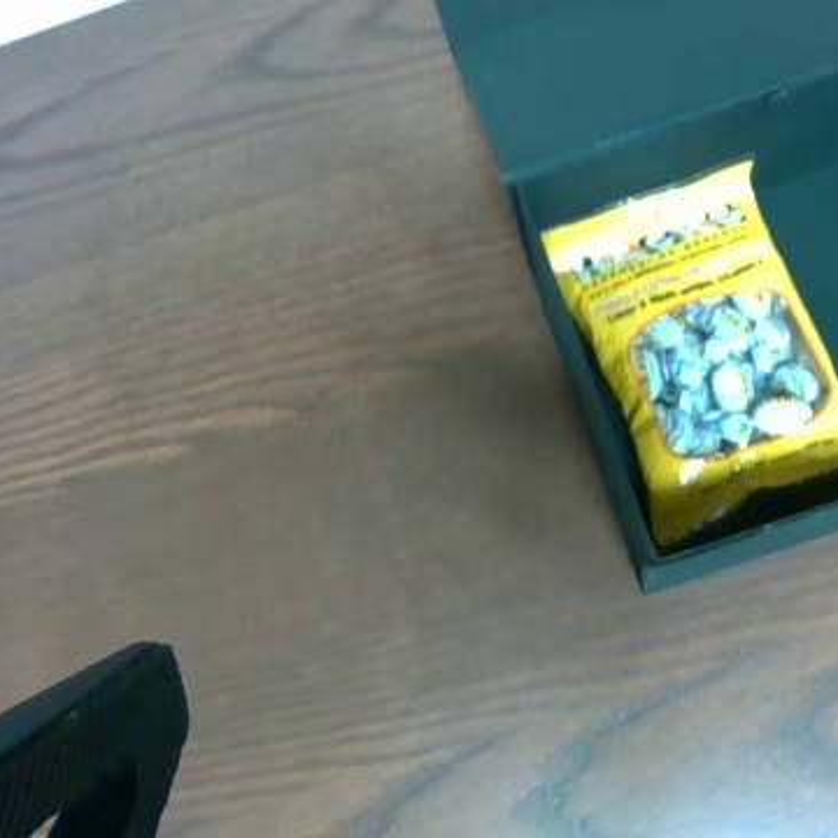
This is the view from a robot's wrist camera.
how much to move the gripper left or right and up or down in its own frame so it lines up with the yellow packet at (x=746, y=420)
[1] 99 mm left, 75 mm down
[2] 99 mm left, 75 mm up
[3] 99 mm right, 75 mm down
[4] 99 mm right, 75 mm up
3

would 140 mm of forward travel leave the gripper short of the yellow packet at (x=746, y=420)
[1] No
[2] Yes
2

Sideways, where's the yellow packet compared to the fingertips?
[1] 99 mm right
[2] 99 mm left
1

